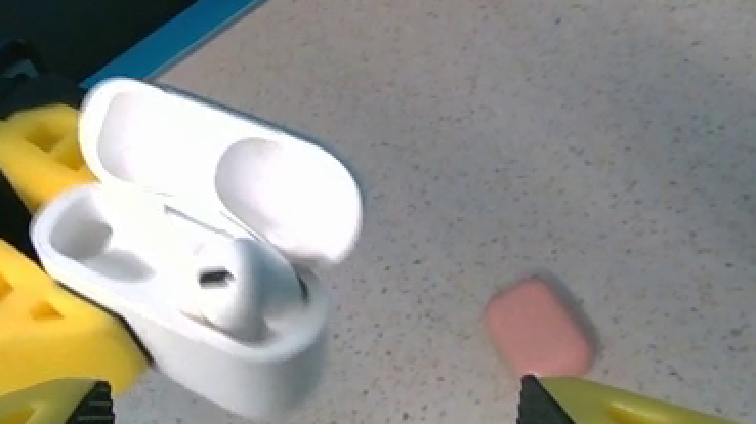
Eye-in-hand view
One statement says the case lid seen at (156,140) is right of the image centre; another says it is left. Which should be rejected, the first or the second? the first
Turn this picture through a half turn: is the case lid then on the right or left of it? right
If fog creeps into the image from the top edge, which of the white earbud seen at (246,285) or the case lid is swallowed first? the case lid
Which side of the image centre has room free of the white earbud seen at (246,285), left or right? right
